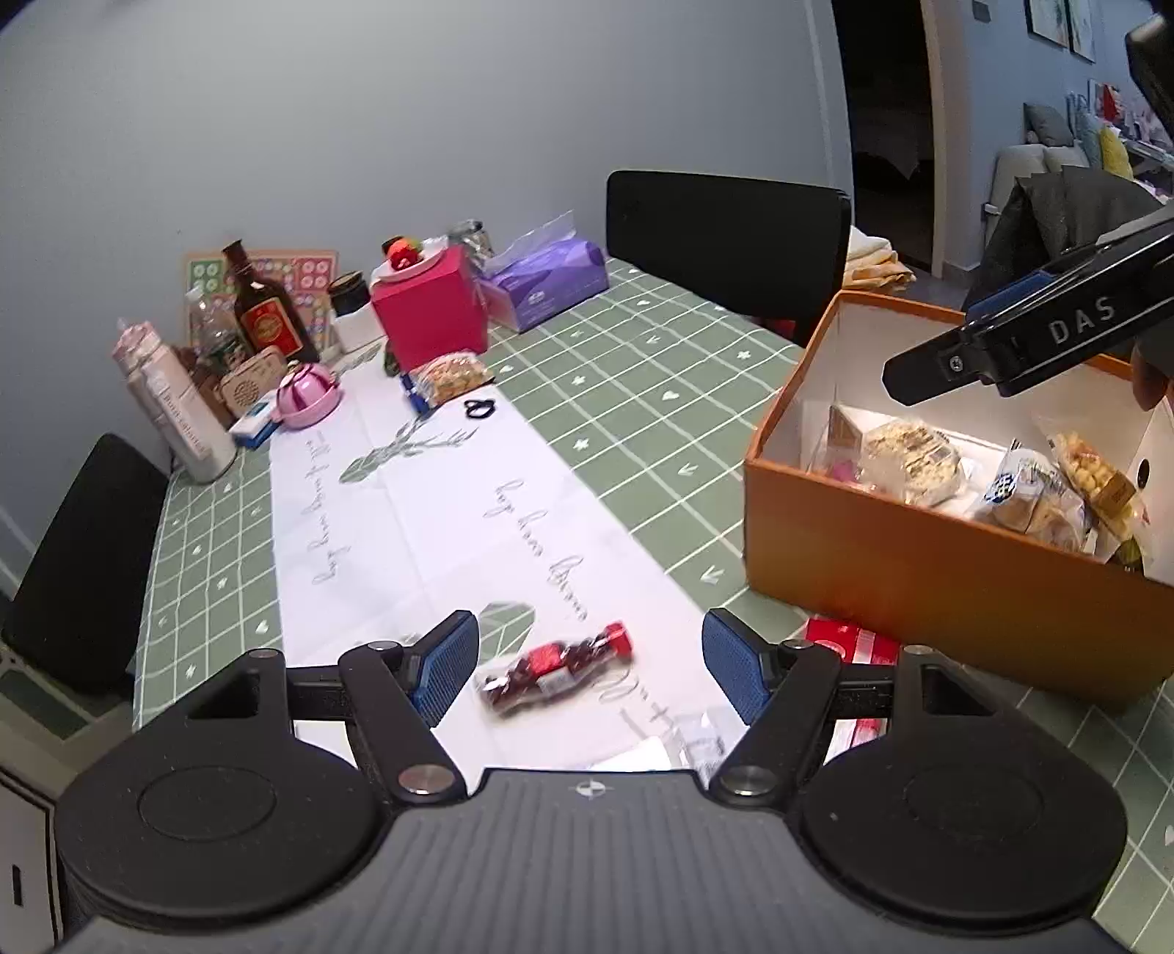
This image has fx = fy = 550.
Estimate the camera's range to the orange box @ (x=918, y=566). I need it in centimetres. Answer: Approx. 24.4 centimetres
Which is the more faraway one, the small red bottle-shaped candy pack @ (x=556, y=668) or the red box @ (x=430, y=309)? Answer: The red box
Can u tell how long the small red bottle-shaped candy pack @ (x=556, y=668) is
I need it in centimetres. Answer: Approx. 9.7 centimetres
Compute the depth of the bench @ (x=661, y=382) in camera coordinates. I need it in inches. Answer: Approx. 21.2 inches
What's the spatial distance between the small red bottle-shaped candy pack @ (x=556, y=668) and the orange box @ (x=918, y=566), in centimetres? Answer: Approx. 21.1 centimetres
